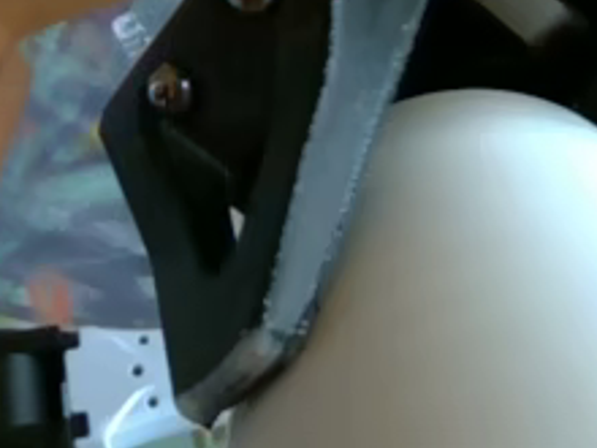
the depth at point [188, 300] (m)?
Point [188, 300] sits about 0.11 m away.
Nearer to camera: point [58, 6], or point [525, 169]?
I'd say point [525, 169].
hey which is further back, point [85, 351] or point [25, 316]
Point [25, 316] is the more distant one.
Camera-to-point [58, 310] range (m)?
That's 1.15 m.
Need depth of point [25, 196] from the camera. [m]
1.05 m.
